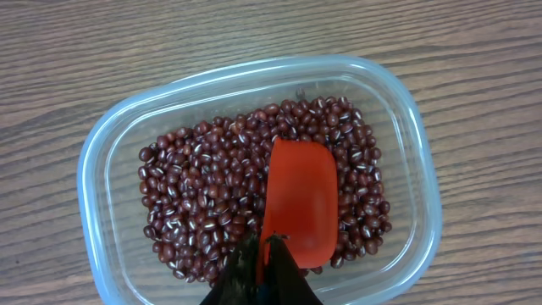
[request] Depth to the spot at pixel (456, 39), please. Give it in cm. No need to be exact. Write numbers in words.
[reply] twenty centimetres
[request] How far apart, point to point, are the spot at pixel (456, 39) and the spot at pixel (199, 52) (cm)? No need to be exact. Write numbers in words.
[reply] nineteen centimetres
[request] hey which is further back, the spot at pixel (174, 148) or the spot at pixel (199, 52)
[reply] the spot at pixel (199, 52)
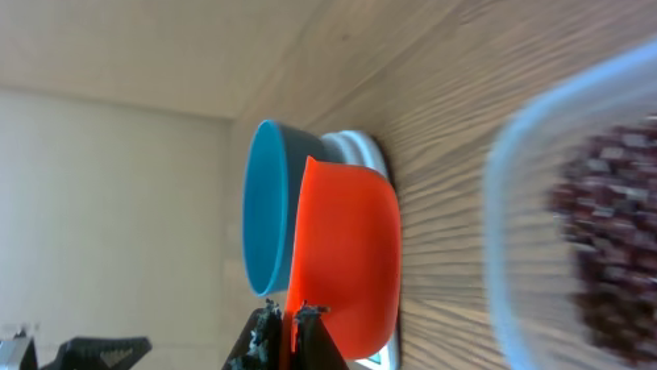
[request] Depth to the spot at pixel (578, 224), please. Give it in cm. No need to be exact. Write numbers in words.
[reply] eighteen centimetres
[request] How far apart, point to point, are the spot at pixel (503, 307) and the spot at pixel (446, 349) (cm)? No need to be exact. Write numbers in words.
[reply] six centimetres
[request] hey which is further back, the spot at pixel (446, 349) or the spot at pixel (649, 315)
[reply] the spot at pixel (446, 349)
